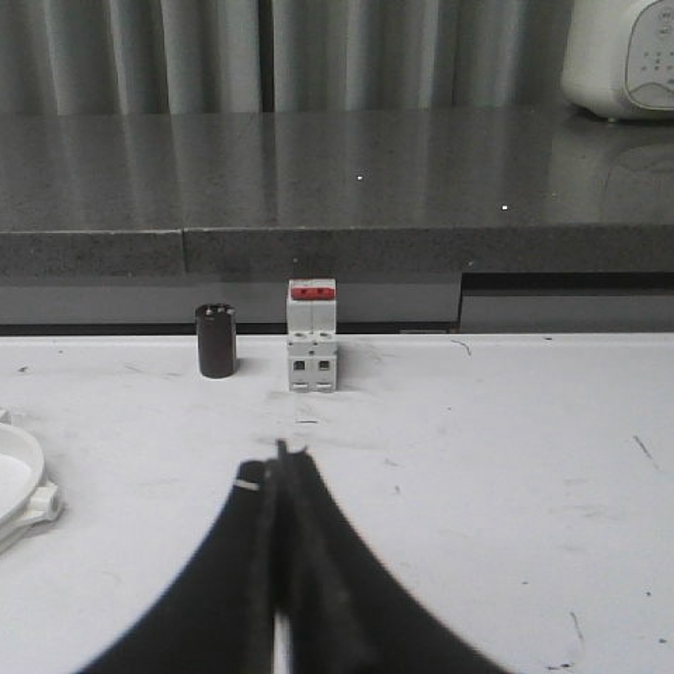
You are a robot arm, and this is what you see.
Question: To drop the black cylinder located at (216, 319) out of the shot soonest, which way should the camera pan, left or right?
Answer: right

Question: Would a gripper entering from the right border of the photo reach the black cylinder located at (216, 319) sooner than one entering from the left border?
Answer: no

